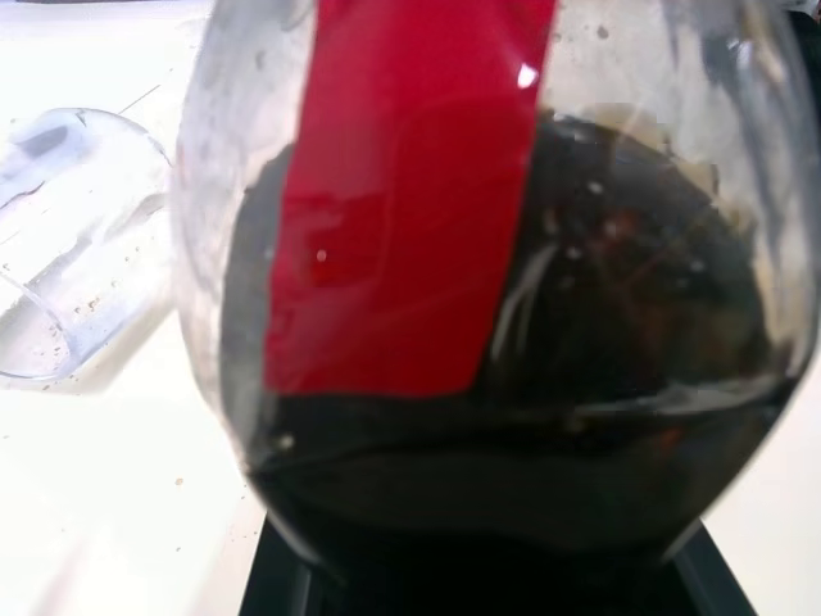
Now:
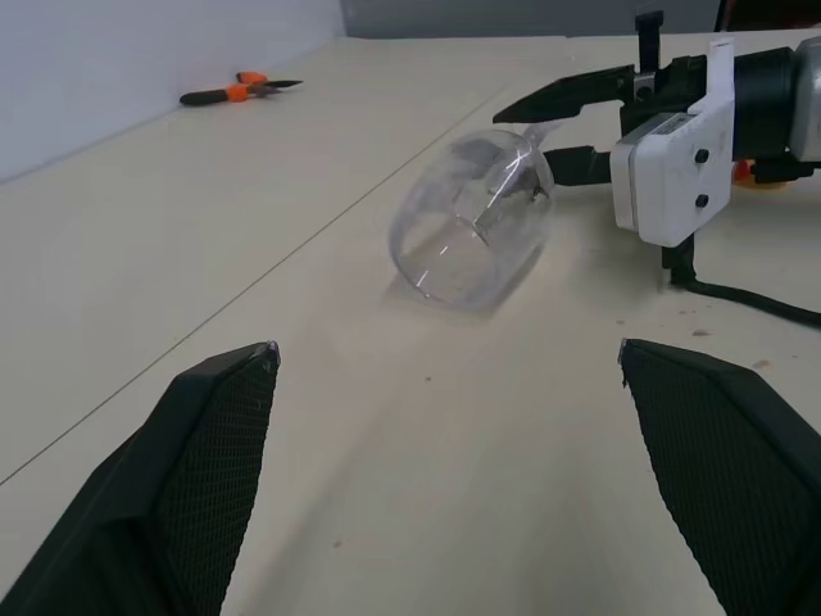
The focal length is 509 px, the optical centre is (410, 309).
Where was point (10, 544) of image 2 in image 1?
out of view
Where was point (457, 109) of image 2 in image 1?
[149, 88]
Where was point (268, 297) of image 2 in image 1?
out of view
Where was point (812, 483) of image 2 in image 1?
on the gripper
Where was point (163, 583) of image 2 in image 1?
on the gripper
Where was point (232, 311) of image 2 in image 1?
out of view
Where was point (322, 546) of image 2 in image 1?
out of view
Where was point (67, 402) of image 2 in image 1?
out of view
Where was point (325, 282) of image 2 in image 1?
out of view
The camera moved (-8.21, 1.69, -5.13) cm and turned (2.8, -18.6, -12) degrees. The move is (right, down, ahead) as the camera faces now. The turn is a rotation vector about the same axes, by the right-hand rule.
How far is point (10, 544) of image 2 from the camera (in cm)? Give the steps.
In image 1: out of view, so can't triangulate
Estimated depth: about 20.5 cm
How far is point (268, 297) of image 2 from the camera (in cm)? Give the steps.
In image 1: out of view, so can't triangulate
Estimated depth: about 31.1 cm
